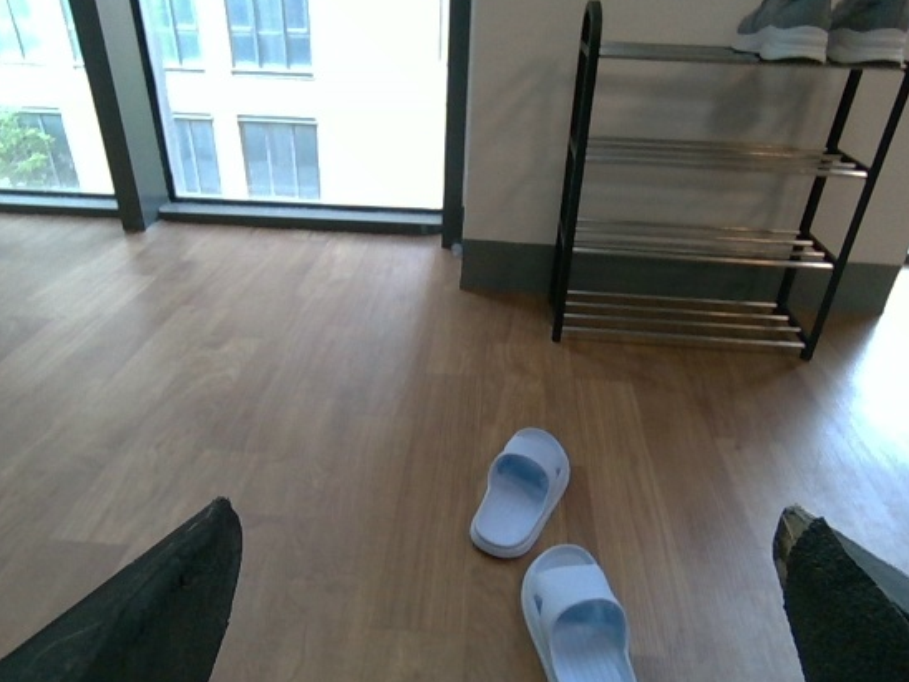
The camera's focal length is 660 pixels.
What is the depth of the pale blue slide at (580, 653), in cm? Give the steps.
Real size ≈ 9.0 cm
Opposite edges: (544, 667), (627, 636)
Size in the image = √((627 − 544)² + (667 − 636)²) = 89 px
Depth = focal length × real size ÷ size in the image = 660 × 9.0 ÷ 89 = 66.7 cm
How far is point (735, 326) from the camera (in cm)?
129.6
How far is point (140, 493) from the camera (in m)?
0.86
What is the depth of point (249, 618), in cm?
70.3
